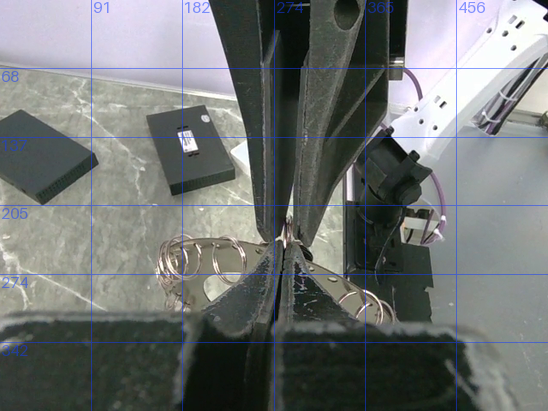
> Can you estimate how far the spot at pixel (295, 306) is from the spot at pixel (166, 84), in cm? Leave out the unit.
77
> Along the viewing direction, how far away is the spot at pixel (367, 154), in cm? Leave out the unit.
47
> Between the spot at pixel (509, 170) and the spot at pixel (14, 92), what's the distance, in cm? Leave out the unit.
90
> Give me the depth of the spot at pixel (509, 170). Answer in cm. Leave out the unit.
65
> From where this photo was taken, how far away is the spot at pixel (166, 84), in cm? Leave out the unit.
77
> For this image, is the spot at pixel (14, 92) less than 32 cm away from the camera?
No
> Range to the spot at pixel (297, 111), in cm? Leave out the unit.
15
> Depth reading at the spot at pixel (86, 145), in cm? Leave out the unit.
61
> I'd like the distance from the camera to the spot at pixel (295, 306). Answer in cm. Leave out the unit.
8
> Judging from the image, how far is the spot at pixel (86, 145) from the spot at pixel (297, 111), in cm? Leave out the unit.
56
